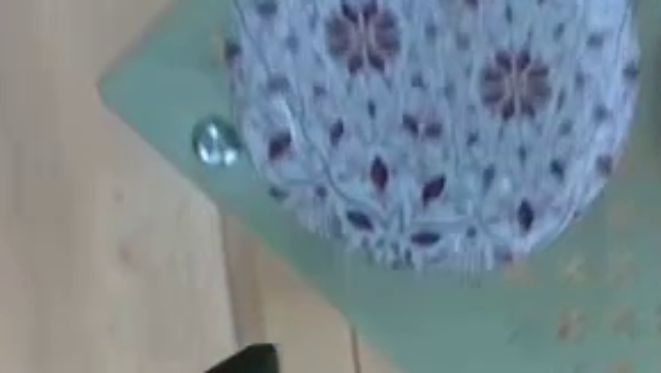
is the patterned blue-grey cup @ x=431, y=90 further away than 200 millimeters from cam No.
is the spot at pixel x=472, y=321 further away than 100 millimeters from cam Yes.
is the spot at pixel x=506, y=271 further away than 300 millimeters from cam No.
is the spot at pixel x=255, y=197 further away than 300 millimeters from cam No.
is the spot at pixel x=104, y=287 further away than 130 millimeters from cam Yes.
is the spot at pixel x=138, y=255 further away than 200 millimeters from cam Yes.
